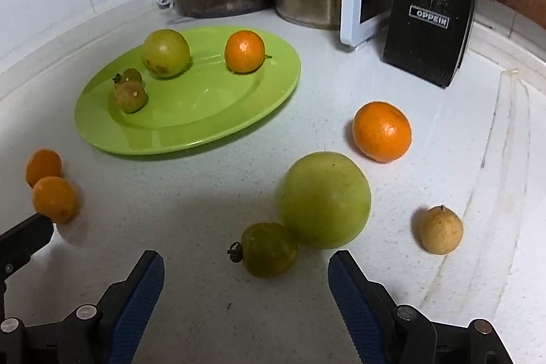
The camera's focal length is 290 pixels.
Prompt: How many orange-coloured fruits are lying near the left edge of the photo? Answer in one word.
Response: Two

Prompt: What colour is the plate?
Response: The plate is bright green.

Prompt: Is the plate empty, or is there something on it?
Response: It has fruit on it

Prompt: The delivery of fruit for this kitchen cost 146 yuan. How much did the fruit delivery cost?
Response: 146 yuan

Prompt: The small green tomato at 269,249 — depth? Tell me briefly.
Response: Close to 13cm.

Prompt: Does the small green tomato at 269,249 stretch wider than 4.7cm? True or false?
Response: false

